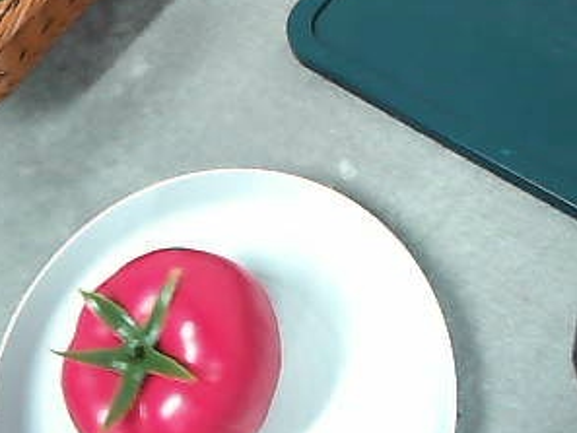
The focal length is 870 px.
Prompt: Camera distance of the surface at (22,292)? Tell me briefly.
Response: The camera depth at the surface at (22,292) is 40 cm.

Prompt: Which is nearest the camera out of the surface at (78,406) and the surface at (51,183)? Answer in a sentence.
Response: Weighing the surface at (78,406) against the surface at (51,183) for camera distance, the nearer is the surface at (78,406).

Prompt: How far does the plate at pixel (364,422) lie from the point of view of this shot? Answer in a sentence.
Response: Seen from the camera, the plate at pixel (364,422) lies at a depth of 34 cm.

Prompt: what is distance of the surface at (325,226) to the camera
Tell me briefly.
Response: The surface at (325,226) is at a depth of 37 cm.

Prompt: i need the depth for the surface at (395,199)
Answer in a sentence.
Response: The surface at (395,199) appears at a camera distance of 38 cm.

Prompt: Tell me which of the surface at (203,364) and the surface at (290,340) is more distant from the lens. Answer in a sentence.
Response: Between the surface at (290,340) and the surface at (203,364), the one that lies farther from the camera is the surface at (290,340).

